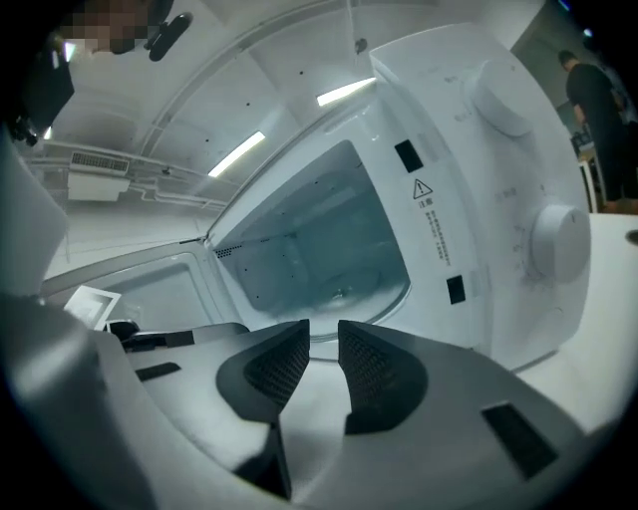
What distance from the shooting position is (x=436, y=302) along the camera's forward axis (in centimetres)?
9.8

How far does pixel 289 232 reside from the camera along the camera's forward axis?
428mm

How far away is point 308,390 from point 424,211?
22.0 cm

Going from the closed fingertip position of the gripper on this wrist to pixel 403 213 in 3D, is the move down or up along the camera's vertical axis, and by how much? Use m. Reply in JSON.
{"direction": "up", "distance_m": 0.080}

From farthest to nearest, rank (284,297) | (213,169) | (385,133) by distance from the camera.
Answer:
(213,169)
(284,297)
(385,133)

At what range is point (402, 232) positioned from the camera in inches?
3.98

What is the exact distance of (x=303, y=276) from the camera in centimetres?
44.7

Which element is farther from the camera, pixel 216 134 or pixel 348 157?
pixel 216 134

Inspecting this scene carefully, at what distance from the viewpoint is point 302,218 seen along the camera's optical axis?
1.278 feet

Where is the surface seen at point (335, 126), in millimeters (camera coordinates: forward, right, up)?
(103, 12, 103)

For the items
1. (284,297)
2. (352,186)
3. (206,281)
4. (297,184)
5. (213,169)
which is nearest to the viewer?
(297,184)

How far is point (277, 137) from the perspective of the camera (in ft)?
9.158

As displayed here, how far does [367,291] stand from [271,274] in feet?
0.739

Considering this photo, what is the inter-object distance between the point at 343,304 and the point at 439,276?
0.196 meters

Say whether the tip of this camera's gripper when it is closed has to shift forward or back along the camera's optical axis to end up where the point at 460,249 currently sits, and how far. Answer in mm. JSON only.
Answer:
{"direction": "back", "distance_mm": 24}

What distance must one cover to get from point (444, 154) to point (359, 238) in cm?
31.6

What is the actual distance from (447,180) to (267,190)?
158mm

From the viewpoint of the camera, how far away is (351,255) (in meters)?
0.409

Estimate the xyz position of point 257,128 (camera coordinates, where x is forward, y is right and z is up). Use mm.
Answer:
(2345, -1227, 2395)

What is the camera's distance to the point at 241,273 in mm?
285

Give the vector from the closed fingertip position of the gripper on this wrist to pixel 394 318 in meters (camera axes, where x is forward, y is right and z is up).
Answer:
(0.041, 0.087, -0.020)

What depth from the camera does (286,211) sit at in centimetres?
30.3

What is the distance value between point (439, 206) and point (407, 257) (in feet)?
0.139

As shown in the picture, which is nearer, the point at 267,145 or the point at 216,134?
the point at 216,134

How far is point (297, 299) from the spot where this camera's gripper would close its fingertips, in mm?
289

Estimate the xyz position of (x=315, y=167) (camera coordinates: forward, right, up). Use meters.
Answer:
(0.127, -0.005, 0.076)
